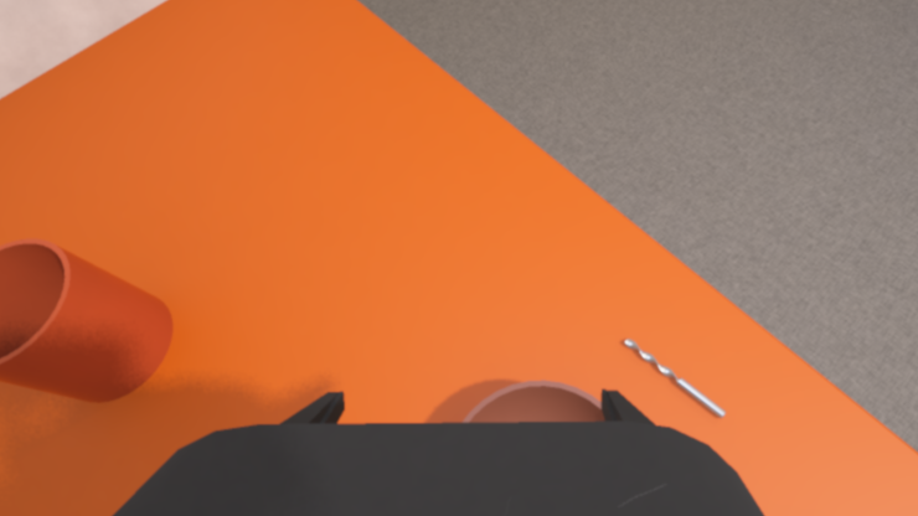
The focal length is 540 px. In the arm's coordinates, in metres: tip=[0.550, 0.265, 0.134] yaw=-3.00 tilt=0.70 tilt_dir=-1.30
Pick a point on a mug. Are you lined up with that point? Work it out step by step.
Mug: at (83, 331)
Where the gripper would land if lowered straight down: (528, 461)
Error right in the image: about -0.243 m
Error up in the image: about 0.066 m
Image right, in the arm's axes = (cos(yaw), sin(yaw)) = (cos(-3.00), sin(-3.00)) = (-0.990, -0.141)
Image up, in the arm's axes = (-sin(yaw), cos(yaw)) = (0.141, -0.990)
Move = error right * image right + error up * image up = -0.243 * (-0.990, -0.141) + 0.066 * (0.141, -0.990) = (0.250, -0.031) m
Goal = tip + move = (0.550, 0.265) + (0.250, -0.031) = (0.800, 0.234) m
Distance to move = sqrt(0.250^2 + (-0.031)^2) = 0.252 m
Lined up (within 0.02 m)? 0.252 >= 0.02, so no
